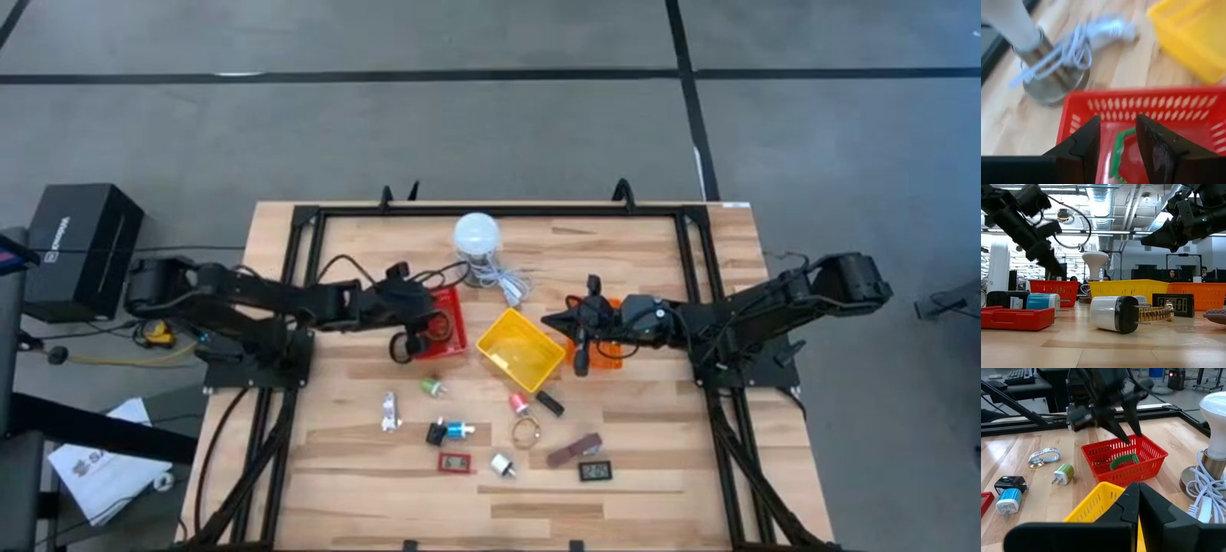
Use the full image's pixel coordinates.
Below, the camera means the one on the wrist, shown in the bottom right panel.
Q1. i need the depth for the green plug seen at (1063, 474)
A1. ~13.0 in

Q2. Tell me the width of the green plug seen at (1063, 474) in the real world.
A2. ~1.6 in

